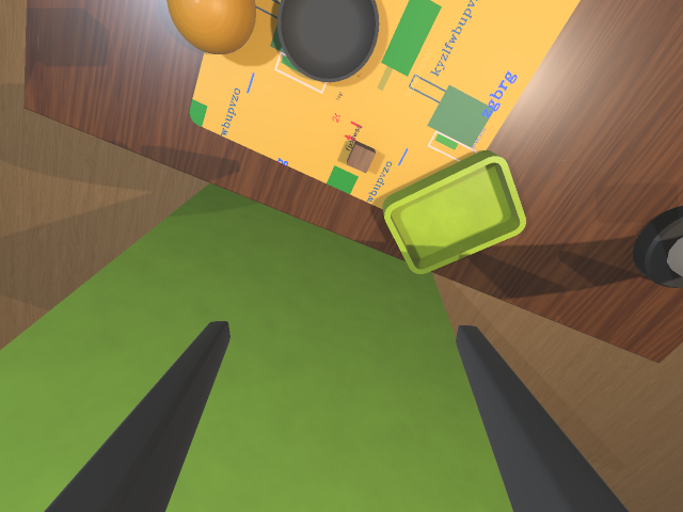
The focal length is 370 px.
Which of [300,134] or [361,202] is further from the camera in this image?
[361,202]

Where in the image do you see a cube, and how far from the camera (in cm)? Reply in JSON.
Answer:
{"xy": [361, 157], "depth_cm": 35.7}

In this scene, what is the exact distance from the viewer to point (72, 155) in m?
1.346

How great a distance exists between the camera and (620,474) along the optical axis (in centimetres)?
203.2

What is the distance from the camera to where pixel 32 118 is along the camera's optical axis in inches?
50.93

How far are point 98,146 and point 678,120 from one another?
1552 mm

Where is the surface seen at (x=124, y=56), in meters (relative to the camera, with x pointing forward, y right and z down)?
(0.346, -0.200, -0.185)

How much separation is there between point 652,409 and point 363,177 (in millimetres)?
2208

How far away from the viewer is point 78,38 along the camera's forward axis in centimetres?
34.1

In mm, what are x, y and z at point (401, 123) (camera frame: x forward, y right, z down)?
(361, 58, -128)

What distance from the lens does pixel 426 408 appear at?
0.734 m

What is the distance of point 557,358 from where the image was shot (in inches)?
66.51

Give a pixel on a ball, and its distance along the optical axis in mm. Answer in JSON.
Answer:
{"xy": [213, 22], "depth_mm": 275}

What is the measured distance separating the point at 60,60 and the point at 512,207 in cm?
45.5

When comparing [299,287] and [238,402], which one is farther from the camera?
[299,287]

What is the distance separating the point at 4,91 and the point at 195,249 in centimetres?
102.9

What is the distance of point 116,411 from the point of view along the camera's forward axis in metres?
0.492

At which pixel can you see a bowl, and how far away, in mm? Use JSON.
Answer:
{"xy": [328, 36], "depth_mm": 328}

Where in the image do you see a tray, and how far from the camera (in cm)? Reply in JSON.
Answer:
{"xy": [455, 212], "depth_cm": 39.7}

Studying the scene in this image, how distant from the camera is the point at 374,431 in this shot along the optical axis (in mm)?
634

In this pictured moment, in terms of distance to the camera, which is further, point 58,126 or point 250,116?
point 58,126
